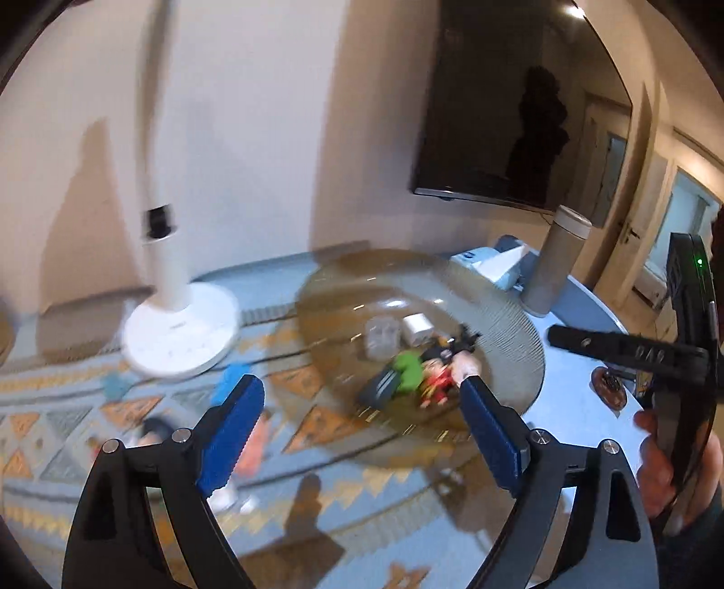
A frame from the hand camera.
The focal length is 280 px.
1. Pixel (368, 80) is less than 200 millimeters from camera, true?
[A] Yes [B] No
B
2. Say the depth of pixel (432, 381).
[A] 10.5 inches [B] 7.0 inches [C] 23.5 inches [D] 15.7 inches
A
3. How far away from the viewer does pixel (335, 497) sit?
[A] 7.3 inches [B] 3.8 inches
A
